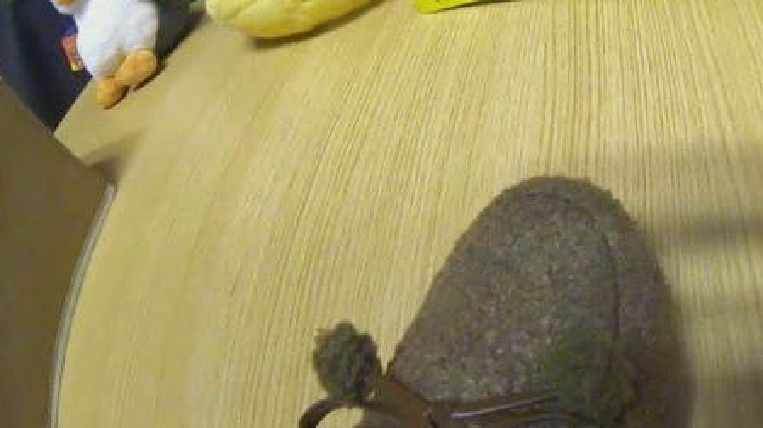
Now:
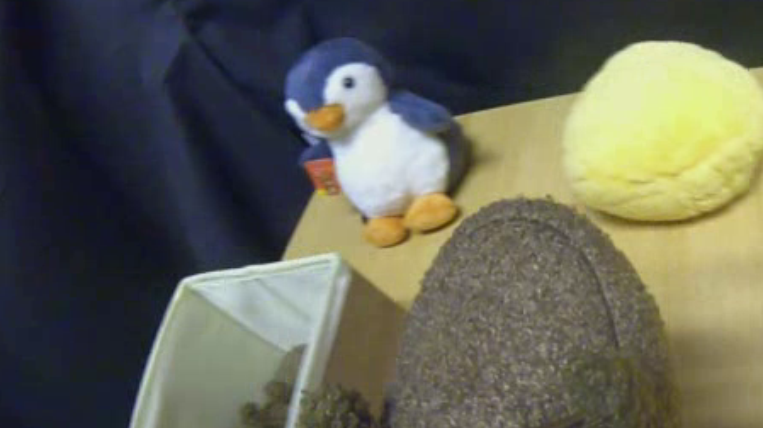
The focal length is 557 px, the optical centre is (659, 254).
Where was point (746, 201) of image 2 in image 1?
[375, 8]
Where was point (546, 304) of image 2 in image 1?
moved
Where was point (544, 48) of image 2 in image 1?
out of view
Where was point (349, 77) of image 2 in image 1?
out of view
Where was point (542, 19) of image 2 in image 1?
out of view
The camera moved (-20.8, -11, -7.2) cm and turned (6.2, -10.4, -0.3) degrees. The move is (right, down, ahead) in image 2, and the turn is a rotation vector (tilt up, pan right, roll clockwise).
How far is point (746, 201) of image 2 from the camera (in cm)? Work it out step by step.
Same point in image 1: (375, 8)
Lens distortion: too large to triangulate
Estimated depth ~ 44.0 cm
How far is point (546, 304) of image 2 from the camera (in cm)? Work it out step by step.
Same point in image 1: it moved, so can't triangulate
Estimated depth ~ 13.7 cm
